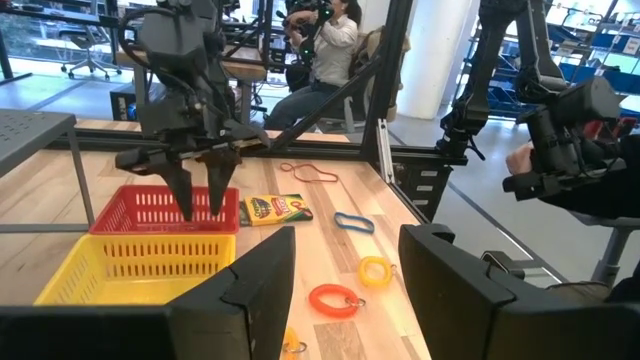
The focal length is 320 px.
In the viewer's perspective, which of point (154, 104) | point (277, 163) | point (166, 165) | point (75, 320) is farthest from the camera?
point (277, 163)

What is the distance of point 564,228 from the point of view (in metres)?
2.407

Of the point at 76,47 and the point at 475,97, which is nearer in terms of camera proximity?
the point at 475,97

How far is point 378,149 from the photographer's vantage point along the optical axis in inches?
28.85

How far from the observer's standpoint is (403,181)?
0.823m

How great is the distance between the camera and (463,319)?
6.9 cm

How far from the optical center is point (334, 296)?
1.250 feet

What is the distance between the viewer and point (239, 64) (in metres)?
1.879

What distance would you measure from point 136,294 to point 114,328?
0.367 meters

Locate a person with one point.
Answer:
[330, 50]

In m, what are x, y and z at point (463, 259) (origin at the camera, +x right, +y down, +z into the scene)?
(0.034, 0.018, 0.078)

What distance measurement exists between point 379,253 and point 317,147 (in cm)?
37.0

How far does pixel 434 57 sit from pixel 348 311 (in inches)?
154.07

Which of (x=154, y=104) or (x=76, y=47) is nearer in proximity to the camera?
(x=154, y=104)

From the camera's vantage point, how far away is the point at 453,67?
4.031 metres

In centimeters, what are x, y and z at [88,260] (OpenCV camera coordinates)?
(-23.6, 7.8, 32.4)

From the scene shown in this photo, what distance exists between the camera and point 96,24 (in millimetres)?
3247

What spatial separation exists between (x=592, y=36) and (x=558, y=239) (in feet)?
11.877
